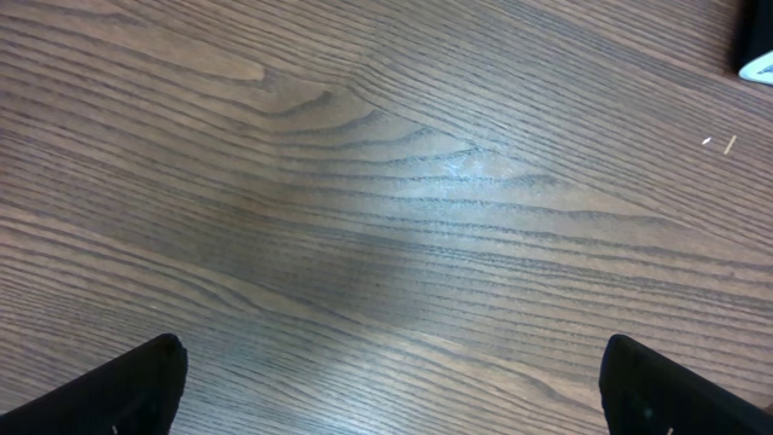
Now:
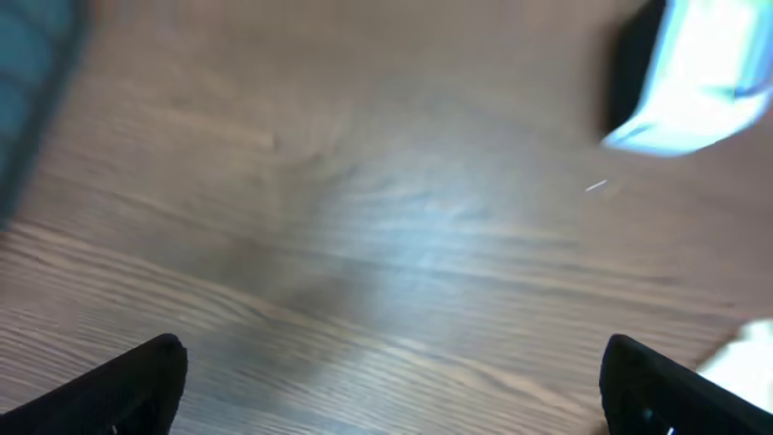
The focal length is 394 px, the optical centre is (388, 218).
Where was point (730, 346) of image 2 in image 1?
out of view
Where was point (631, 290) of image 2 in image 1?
[735, 281]
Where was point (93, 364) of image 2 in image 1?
[55, 360]
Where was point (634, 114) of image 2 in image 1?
out of view
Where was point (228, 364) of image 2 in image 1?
[216, 362]
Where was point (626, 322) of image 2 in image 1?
[722, 320]
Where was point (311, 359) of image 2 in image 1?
[316, 359]
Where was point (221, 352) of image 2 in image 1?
[206, 348]
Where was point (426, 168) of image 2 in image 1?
[474, 113]
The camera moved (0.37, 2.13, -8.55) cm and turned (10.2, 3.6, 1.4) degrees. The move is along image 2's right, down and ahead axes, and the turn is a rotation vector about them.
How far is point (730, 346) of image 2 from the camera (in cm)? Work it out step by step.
Match in image 1: out of view, so can't triangulate
Depth: about 37.1 cm
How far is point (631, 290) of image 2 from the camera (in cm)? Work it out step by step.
Match in image 1: (735, 281)
Lens distortion: small
Corrected for the turn = (735, 281) rotated by (-10.2, -3.6, -1.4) degrees = (709, 342)
Disparity in x = 709 - 631 = 78 px
Pixels from centre = 709 - 388 = 321 px
Depth = (focal length * move right - pixels from centre * move ahead) / disparity = (394 * 0.37 - 321 * (-8.55)) / 78 = (145.78 - (-2744.55)) / 78 = 2890.33 / 78 = 37.1 cm
